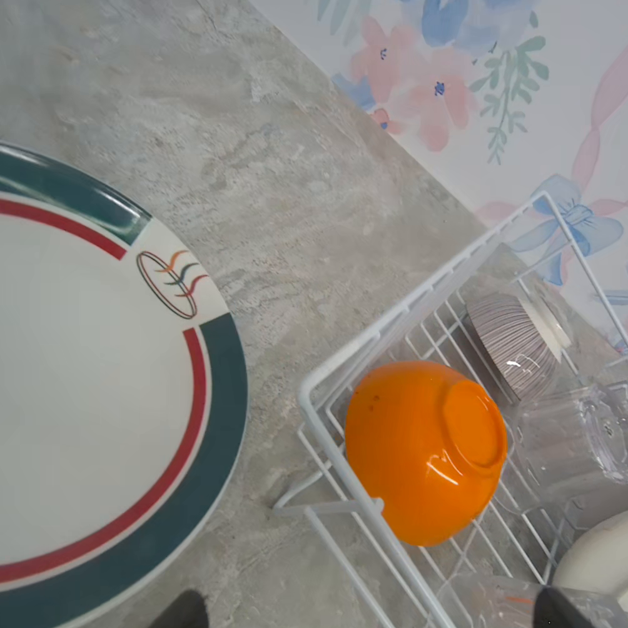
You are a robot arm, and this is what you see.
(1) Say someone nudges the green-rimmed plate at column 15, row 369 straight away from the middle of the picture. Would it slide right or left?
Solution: left
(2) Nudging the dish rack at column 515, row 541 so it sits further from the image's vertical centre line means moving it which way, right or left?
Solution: right
